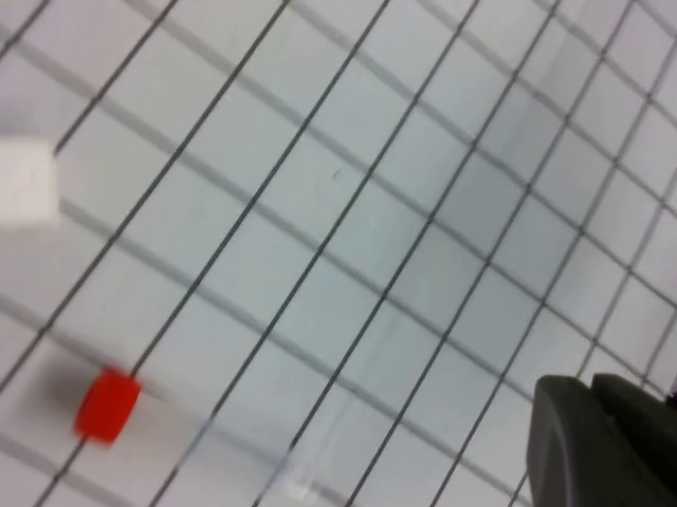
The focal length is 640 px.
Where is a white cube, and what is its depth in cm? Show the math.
Pixel: (22, 179)
Edge pixels: (29, 136), (29, 228)
Size in the image = 228 - 136 = 92 px
Physical size: about 3.8 cm
Distance = focal length * physical size / size in the image = 640 * 3.8 / 92 = 26.4 cm
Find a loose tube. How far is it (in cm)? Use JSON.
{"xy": [107, 404], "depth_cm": 28.0}
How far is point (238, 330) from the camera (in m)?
0.311
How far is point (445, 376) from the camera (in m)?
0.343
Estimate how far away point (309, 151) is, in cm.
33.5
